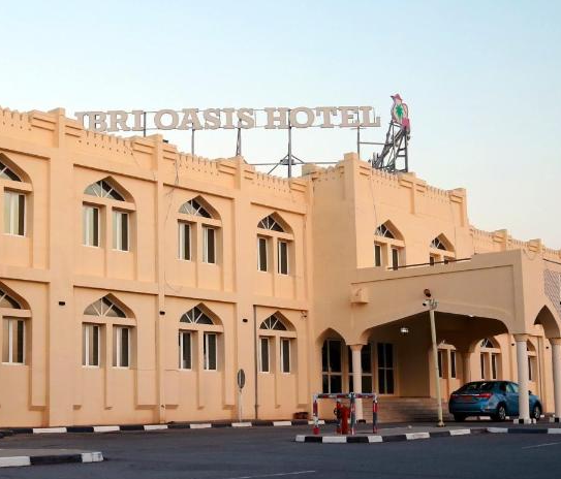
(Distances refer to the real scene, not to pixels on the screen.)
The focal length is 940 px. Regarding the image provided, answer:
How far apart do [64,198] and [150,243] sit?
11.6 ft

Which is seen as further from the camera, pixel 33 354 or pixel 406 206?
pixel 406 206

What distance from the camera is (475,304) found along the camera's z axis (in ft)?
96.4

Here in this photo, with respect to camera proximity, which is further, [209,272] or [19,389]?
[209,272]

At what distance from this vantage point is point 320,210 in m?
35.3

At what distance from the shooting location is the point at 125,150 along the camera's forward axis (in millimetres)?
29537

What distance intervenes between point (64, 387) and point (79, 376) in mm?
663

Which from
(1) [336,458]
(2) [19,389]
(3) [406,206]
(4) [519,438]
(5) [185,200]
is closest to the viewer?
(1) [336,458]

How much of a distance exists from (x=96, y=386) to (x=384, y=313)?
10266 millimetres

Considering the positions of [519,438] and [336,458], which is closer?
[336,458]

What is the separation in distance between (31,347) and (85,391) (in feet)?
7.54

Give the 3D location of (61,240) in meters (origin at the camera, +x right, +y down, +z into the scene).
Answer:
(-6.25, 0.02, 26.86)

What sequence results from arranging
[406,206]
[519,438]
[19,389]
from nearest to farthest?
1. [519,438]
2. [19,389]
3. [406,206]

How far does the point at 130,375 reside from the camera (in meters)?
28.6

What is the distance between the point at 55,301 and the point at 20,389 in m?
2.63

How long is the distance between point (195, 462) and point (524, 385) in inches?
676

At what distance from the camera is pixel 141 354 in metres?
28.8

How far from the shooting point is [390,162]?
4449cm

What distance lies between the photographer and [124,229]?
2958cm

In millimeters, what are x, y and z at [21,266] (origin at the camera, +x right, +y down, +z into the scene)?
(-7141, 760, 25891)

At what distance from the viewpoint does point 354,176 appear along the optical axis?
113 ft

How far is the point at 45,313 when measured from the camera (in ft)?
86.3

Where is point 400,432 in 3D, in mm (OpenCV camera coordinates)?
(2822, 4534, 21793)
